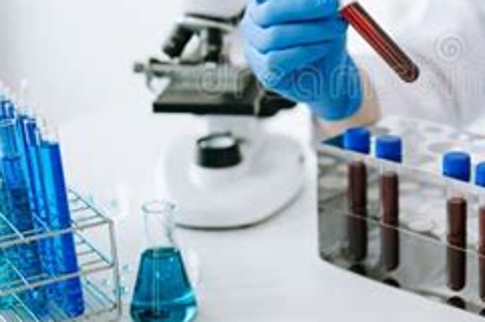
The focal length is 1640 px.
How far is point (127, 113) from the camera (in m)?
1.83
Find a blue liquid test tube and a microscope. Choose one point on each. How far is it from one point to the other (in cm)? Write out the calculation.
Blue liquid test tube: at (19, 212), depth ≈ 132.2 cm
Microscope: at (216, 65), depth ≈ 153.0 cm
Offset across the image ≈ 18.3 cm
Depth offset = 153.0 − 132.2 = 20.8 cm
Total distance = √(offset across the image² + depth offset²) = √(18.3² + 20.8²) = 27.7 cm
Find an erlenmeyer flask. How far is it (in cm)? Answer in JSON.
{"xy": [162, 274], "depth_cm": 132.8}
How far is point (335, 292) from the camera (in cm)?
138.6
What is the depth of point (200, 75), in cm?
153.0
